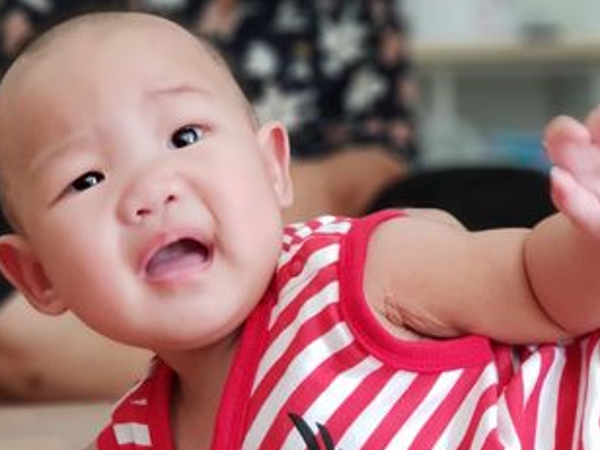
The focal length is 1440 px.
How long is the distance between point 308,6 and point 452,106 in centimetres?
107

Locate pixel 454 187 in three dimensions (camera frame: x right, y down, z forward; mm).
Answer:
(139, -33, 1289)

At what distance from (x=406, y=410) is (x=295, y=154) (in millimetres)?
957

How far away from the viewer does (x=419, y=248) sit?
2.09 feet

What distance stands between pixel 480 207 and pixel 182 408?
58 centimetres

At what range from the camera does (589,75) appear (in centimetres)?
264

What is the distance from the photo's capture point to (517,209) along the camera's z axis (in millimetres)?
1228

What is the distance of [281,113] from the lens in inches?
63.4

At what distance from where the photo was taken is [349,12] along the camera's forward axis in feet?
5.41

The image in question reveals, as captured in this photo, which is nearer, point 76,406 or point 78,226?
point 78,226

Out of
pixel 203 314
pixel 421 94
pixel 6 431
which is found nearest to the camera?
pixel 203 314

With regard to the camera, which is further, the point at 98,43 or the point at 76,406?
the point at 76,406

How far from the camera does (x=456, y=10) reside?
2.44m

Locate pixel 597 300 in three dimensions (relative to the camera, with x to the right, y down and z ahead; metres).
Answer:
(0.12, 0.03, 0.57)

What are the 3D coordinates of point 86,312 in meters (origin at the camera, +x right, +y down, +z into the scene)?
(-0.09, 0.04, 0.63)

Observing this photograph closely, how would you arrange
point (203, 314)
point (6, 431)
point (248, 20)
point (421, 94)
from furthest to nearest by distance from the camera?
point (421, 94) > point (248, 20) > point (6, 431) > point (203, 314)

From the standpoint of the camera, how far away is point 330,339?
0.62 metres

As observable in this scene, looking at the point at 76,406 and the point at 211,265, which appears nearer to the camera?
the point at 211,265

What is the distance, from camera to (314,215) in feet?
4.42

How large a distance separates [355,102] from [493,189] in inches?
15.7

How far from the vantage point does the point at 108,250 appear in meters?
0.61

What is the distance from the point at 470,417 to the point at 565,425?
0.15 ft

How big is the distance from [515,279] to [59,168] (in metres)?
0.20
